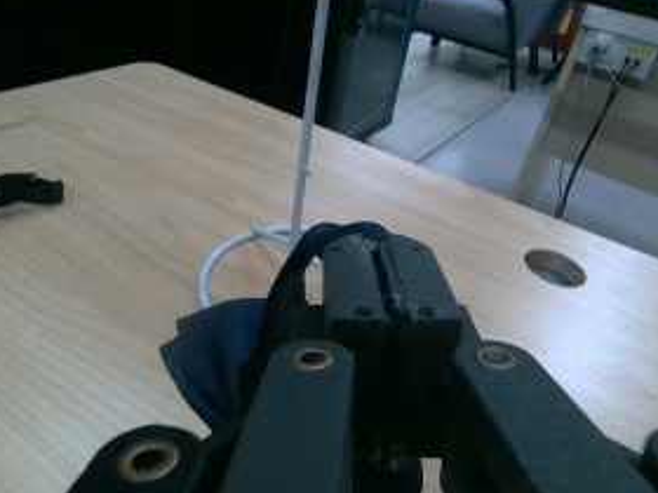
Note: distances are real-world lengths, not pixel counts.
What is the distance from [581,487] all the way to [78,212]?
392 mm

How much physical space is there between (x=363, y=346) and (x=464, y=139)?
2.414 meters

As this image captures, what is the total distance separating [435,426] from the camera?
0.273 feet

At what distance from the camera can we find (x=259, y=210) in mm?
413

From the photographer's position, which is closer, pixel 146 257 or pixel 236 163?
pixel 146 257

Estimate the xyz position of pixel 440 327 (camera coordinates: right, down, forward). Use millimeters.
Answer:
(17, 12, 78)

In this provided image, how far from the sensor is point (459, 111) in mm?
2665

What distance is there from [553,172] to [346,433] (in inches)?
63.23

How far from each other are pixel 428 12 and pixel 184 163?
9.470ft

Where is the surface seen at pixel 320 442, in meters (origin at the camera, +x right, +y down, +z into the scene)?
(-0.001, 0.021, 0.056)

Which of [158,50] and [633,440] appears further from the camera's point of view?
[158,50]

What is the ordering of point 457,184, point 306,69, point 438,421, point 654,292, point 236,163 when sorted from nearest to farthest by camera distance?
point 438,421
point 654,292
point 236,163
point 457,184
point 306,69

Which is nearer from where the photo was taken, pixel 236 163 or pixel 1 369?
pixel 1 369

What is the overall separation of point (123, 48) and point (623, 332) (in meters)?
1.477

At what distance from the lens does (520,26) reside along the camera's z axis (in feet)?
9.623

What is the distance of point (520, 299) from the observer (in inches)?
14.61

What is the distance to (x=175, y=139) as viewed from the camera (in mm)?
494

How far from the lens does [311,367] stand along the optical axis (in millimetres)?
70

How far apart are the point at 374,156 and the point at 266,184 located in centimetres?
13.6

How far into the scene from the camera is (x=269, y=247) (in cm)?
37.4

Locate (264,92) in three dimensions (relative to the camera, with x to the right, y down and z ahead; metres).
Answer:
(-0.190, -0.453, 1.512)

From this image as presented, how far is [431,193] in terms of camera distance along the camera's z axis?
1.582 feet

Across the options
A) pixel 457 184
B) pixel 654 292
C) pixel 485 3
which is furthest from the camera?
pixel 485 3
